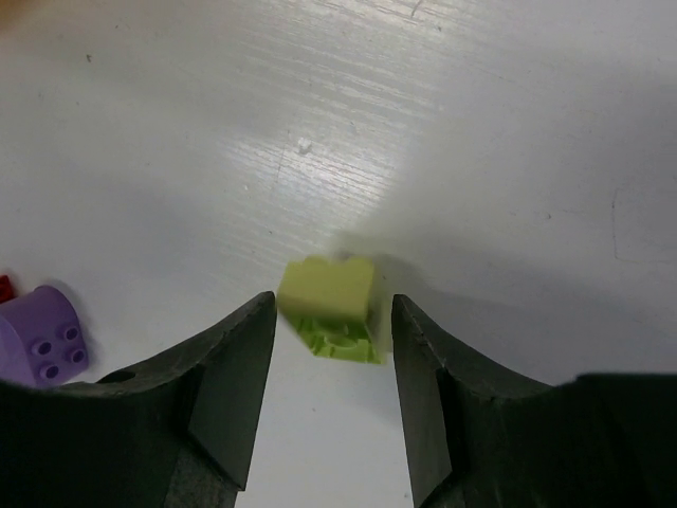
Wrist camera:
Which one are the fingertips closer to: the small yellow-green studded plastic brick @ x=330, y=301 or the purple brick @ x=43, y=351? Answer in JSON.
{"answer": "small yellow-green studded plastic brick"}

